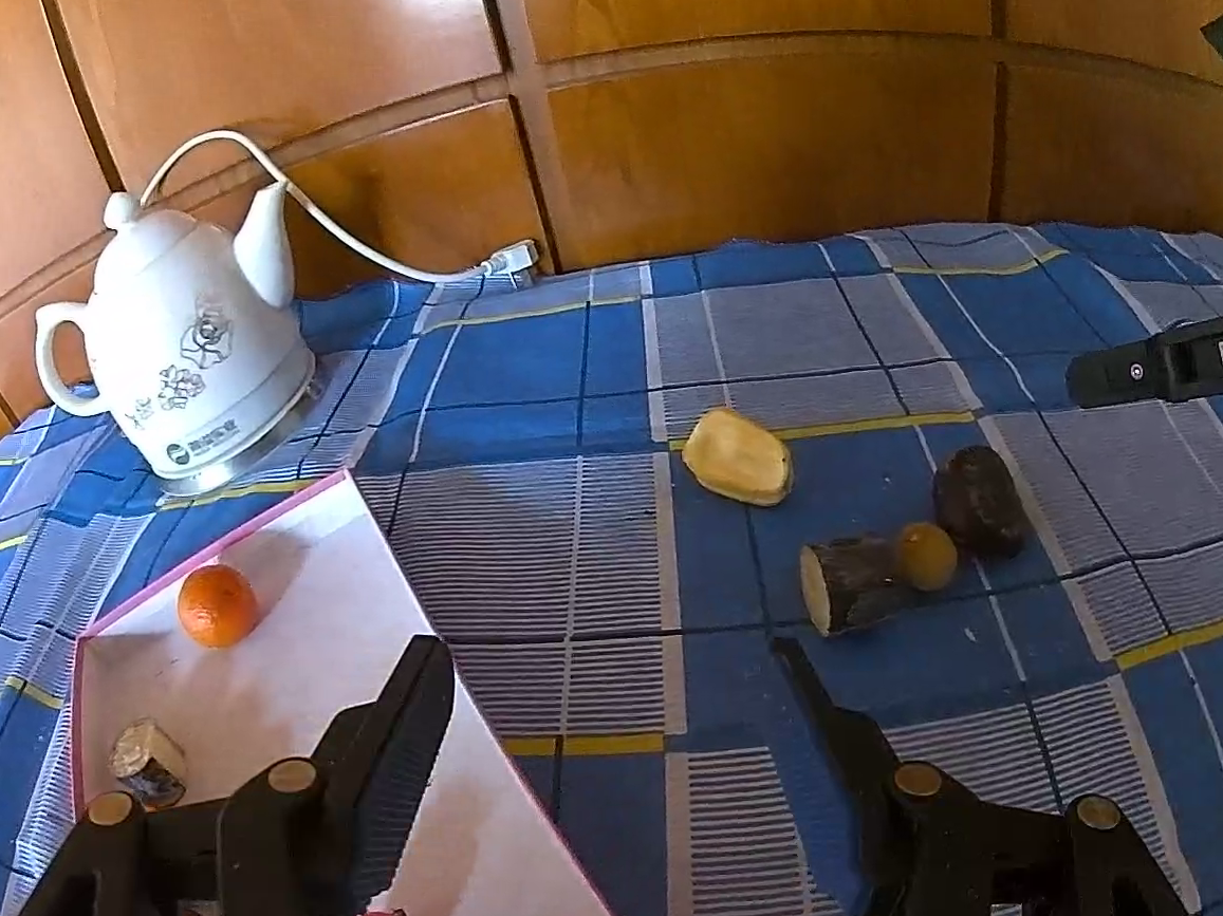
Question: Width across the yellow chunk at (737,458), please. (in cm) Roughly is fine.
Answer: My estimate is 5 centimeters.

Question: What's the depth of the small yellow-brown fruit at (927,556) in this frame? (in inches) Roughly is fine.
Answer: It's roughly 9 inches from the lens.

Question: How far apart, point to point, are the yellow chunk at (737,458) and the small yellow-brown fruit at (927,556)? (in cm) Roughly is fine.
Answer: About 9 centimeters apart.

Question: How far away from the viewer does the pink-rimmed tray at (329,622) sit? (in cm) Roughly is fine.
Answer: I'd say 27 centimeters.

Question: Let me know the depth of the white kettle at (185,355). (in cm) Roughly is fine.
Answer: Looks like 33 centimeters.

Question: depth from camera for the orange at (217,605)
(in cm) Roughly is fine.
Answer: Roughly 25 centimeters from the viewpoint.

